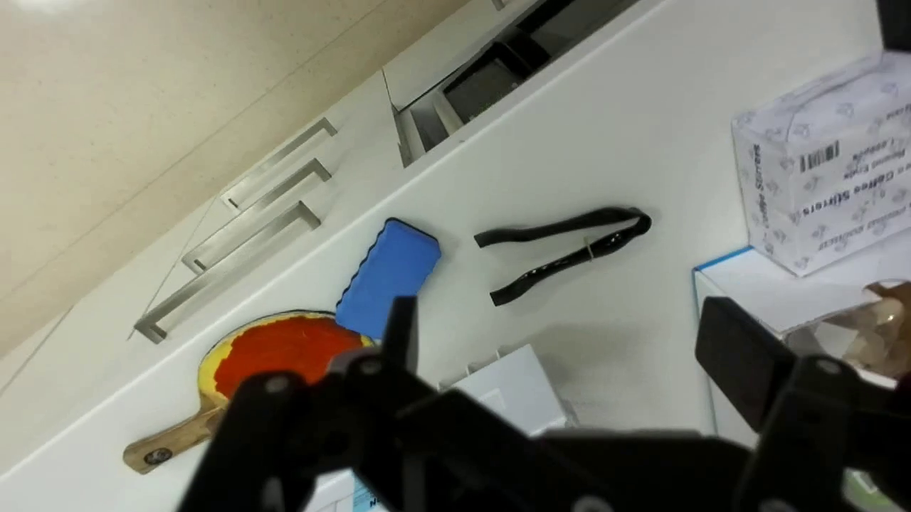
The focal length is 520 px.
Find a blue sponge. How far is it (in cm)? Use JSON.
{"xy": [388, 277], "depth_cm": 44.6}
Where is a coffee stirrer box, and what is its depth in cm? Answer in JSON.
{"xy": [825, 171], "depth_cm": 42.0}
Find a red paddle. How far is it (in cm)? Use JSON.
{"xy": [285, 355], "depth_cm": 48.1}
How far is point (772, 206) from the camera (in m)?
0.455
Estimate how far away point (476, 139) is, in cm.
42.4
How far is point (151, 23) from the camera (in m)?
1.109
